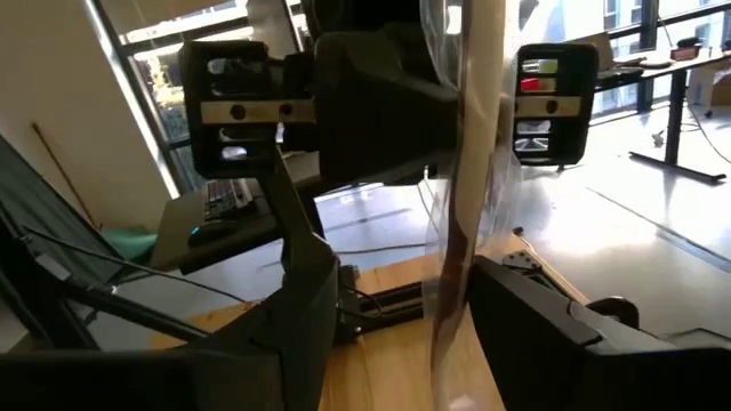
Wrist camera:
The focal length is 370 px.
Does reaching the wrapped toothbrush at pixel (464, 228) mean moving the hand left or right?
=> right
